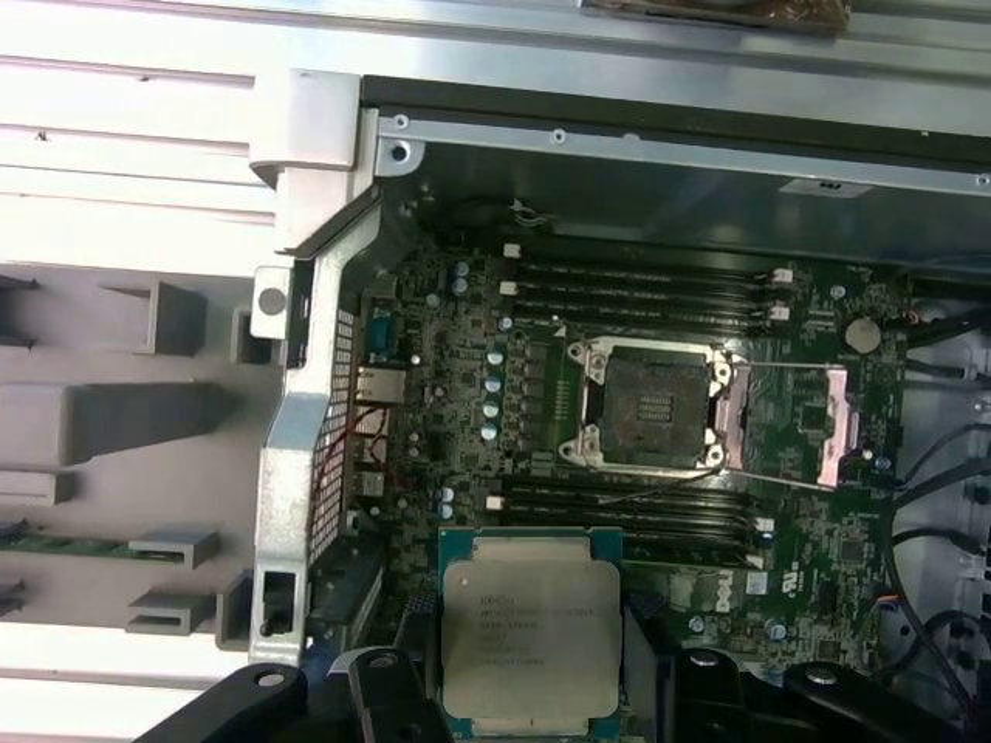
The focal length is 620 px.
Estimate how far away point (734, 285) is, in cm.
34.4
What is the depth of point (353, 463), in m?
0.326
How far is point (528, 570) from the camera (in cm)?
14.9
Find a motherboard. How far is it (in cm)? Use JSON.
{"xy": [700, 401], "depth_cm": 34.3}
